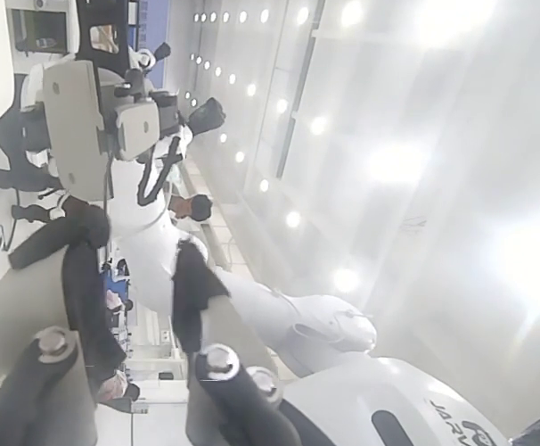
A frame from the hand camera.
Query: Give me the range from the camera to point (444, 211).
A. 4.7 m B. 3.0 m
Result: A.
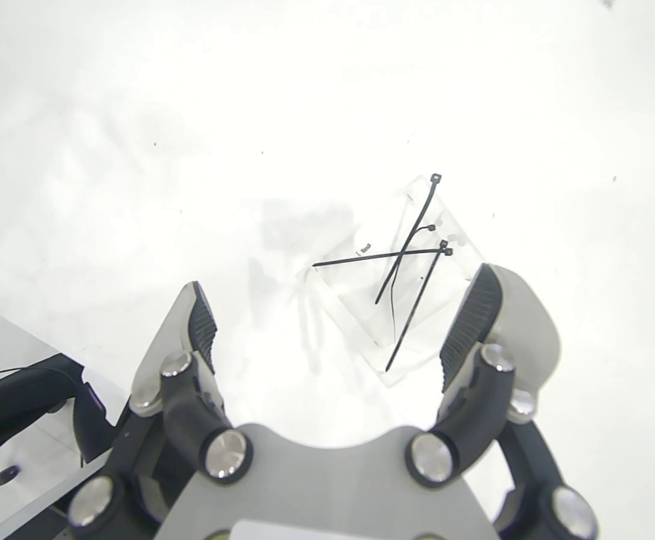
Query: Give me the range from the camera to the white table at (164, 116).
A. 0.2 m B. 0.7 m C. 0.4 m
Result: A.
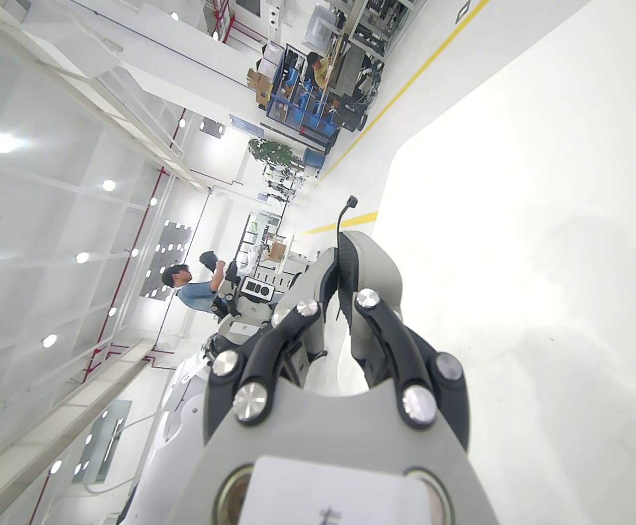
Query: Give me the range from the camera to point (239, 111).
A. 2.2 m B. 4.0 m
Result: B.
